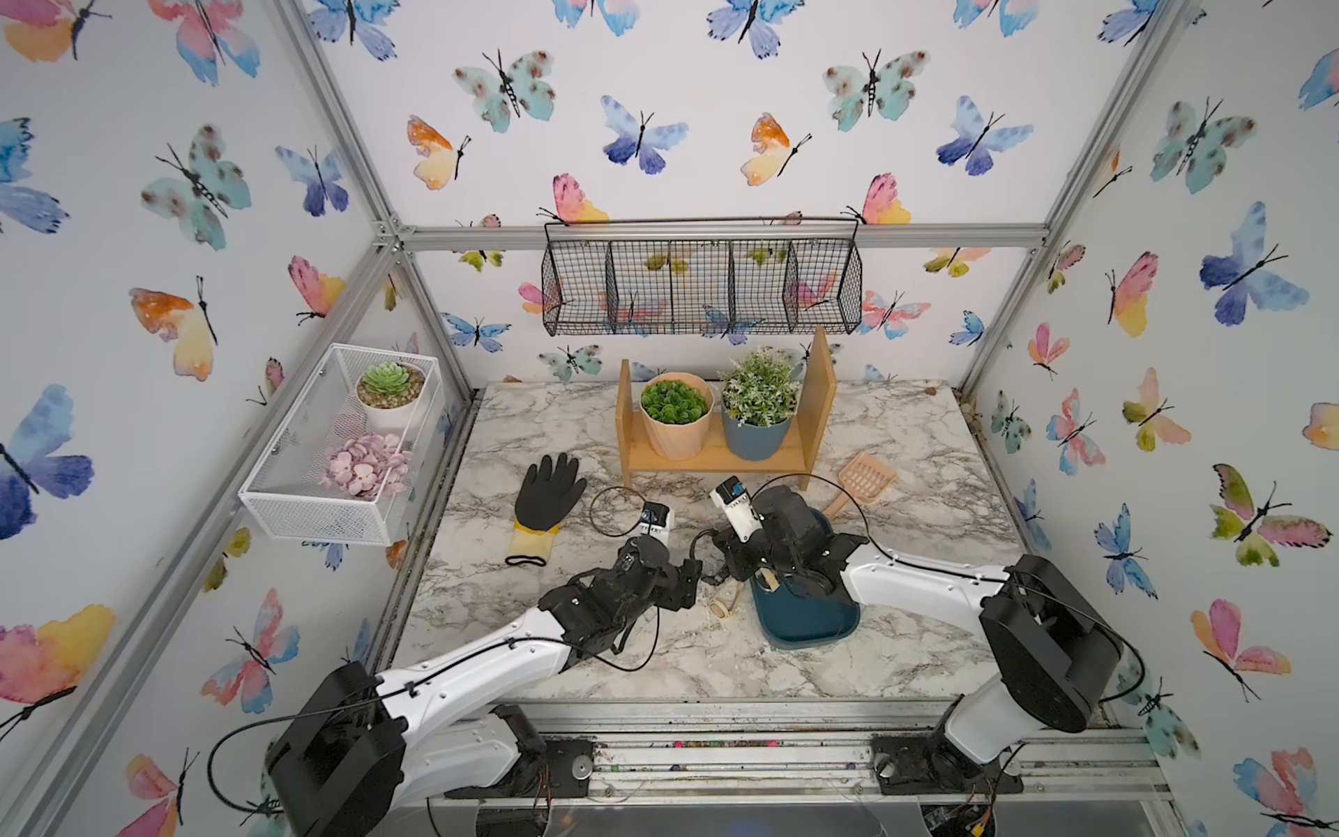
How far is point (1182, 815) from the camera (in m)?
0.72
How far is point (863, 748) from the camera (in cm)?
77.8
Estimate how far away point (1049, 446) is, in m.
0.97
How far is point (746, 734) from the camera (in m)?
0.80
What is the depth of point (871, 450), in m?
1.12
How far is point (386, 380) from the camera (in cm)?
72.5
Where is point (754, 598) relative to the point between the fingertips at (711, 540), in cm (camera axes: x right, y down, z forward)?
6.9, 9.1, -2.3
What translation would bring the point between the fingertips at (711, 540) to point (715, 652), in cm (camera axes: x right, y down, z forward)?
0.5, 18.2, -1.2
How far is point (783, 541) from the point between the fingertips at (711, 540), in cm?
20.0
